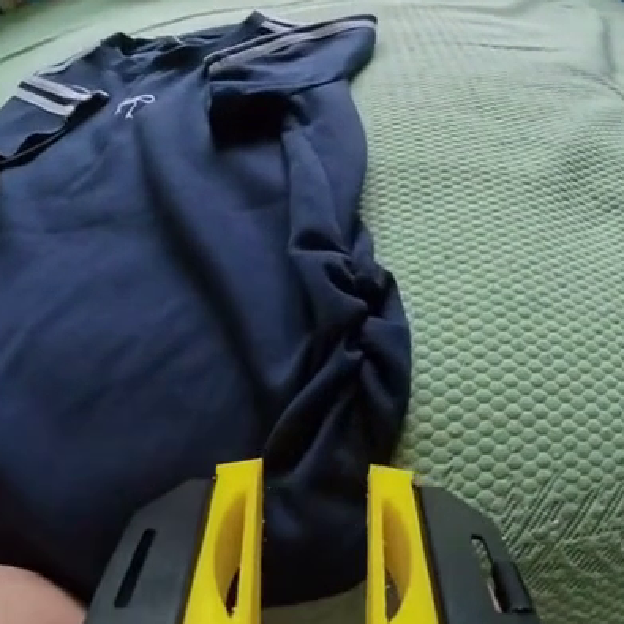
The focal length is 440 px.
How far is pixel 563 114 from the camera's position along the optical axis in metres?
0.458

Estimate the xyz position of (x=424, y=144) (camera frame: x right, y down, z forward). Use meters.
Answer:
(0.102, -0.164, 0.415)

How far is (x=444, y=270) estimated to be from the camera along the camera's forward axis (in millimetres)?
310

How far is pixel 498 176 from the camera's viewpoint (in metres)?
0.383

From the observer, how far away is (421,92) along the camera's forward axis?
0.485 metres

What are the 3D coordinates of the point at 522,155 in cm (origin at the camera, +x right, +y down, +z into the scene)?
(19.4, -16.3, 40.2)

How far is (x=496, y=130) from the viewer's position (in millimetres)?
430

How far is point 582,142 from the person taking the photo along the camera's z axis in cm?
42.2

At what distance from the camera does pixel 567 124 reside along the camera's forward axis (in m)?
0.445

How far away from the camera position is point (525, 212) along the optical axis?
353mm

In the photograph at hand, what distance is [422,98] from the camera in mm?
475
